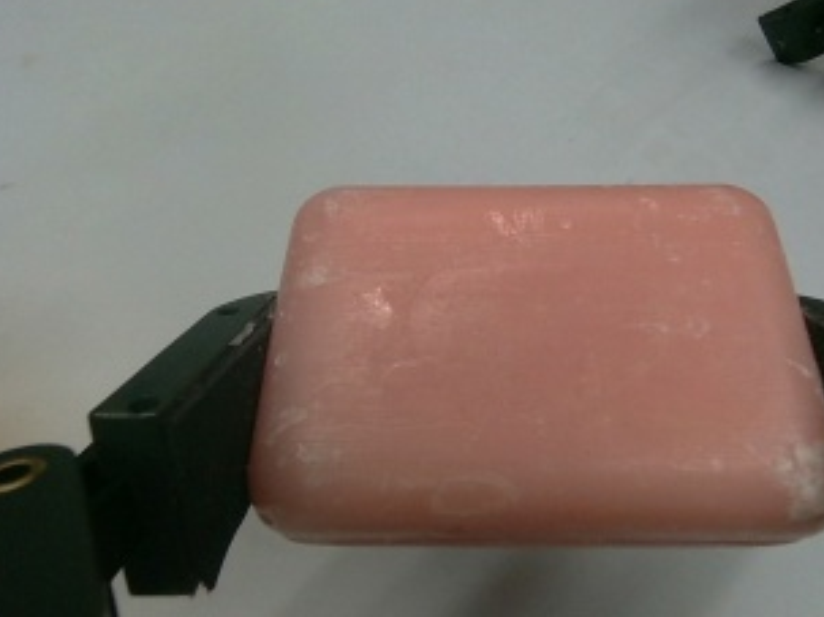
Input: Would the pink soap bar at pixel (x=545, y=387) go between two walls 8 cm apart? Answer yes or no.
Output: yes
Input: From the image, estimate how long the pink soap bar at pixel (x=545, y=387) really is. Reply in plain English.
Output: Roughly 7.2 cm.
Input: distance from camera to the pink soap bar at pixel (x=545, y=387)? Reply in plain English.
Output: I'd estimate 7.4 cm.
